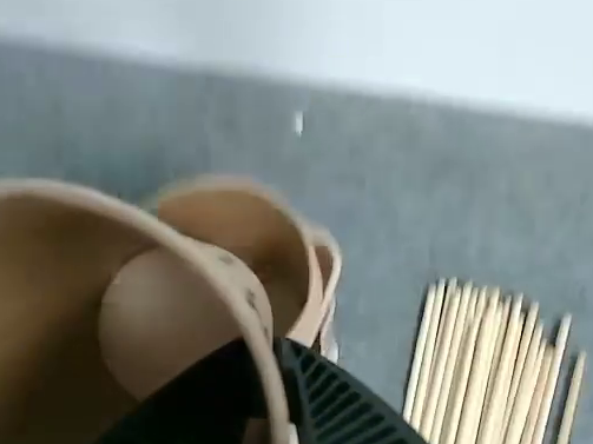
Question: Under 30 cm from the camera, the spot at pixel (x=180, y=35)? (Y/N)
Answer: N

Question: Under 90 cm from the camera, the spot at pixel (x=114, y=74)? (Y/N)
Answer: Y

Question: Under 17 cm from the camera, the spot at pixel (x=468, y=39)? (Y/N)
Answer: N

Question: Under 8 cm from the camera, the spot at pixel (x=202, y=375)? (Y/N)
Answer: N

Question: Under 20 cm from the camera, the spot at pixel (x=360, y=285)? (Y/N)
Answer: N

